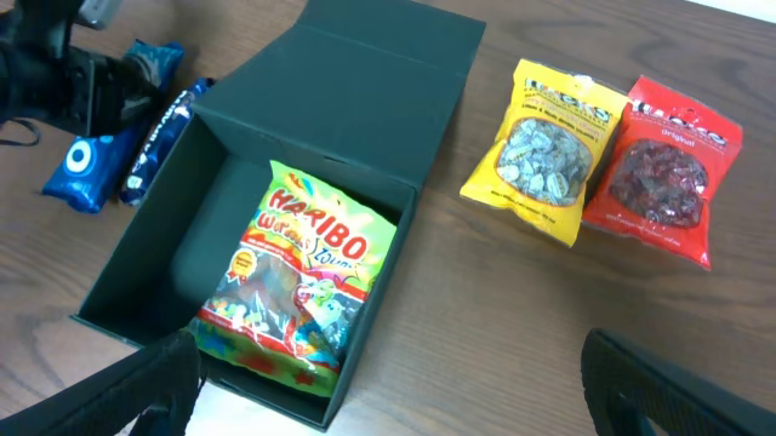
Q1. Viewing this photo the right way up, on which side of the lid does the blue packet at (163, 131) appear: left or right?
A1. left

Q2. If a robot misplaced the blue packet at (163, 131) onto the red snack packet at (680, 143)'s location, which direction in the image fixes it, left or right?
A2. left

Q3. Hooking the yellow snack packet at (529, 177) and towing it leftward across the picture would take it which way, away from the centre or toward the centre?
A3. toward the centre

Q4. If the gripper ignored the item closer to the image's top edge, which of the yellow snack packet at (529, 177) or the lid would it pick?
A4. the yellow snack packet

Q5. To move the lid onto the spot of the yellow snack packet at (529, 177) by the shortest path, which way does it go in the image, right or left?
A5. right

